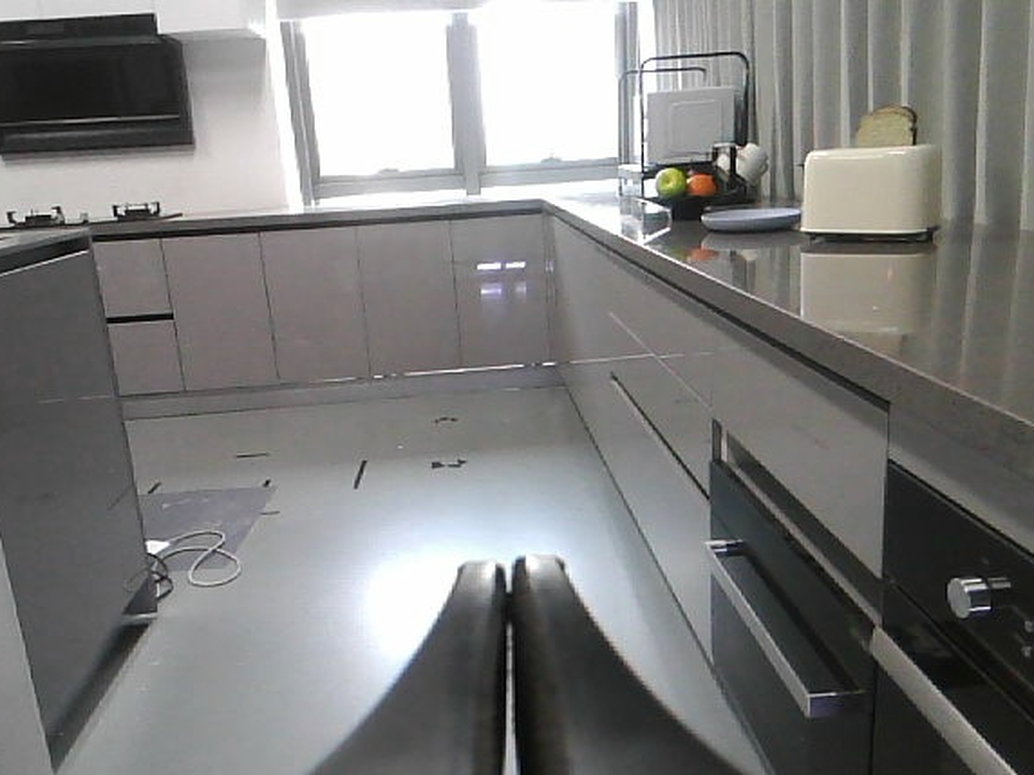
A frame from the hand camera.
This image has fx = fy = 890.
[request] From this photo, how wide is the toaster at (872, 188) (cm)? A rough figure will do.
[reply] 15cm
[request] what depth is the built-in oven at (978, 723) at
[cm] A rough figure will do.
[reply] 70cm
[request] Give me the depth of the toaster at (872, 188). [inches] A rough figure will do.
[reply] 61in
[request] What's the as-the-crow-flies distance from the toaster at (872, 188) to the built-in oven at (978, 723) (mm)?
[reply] 1073mm
